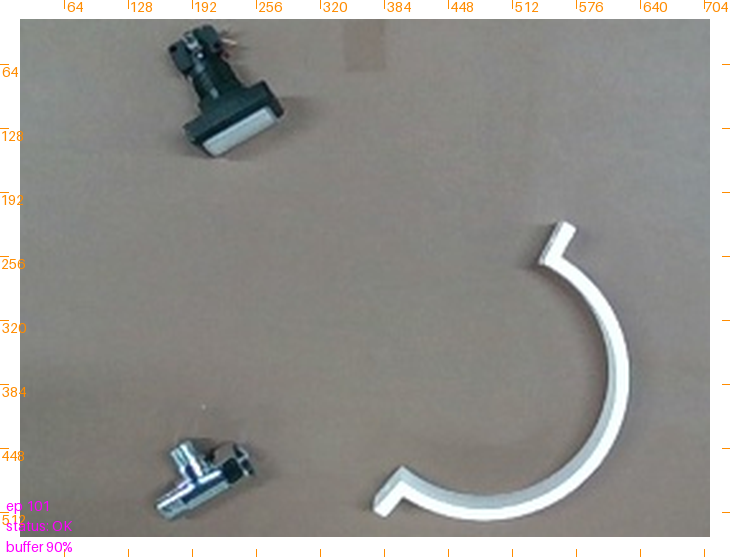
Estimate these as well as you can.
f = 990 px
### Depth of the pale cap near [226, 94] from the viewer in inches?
Measured from the camera, the pale cap near [226, 94] is 21.6 inches away.

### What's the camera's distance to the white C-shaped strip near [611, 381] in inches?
The camera sees the white C-shaped strip near [611, 381] at a depth of 21.9 inches.

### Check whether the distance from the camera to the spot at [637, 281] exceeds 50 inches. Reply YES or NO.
NO

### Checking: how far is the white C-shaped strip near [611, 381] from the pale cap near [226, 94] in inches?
The distance separating the white C-shaped strip near [611, 381] and the pale cap near [226, 94] is roughly 10.5 inches.

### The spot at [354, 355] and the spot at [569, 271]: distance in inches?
The spot at [569, 271] lies at a distance from the spot at [354, 355] of about 5.2 inches.

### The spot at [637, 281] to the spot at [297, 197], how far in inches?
The 3D distance between the spot at [637, 281] and the spot at [297, 197] comes to 7.9 inches.

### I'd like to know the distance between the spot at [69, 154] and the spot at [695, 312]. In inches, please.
The 3D distance between the spot at [69, 154] and the spot at [695, 312] comes to 14.5 inches.

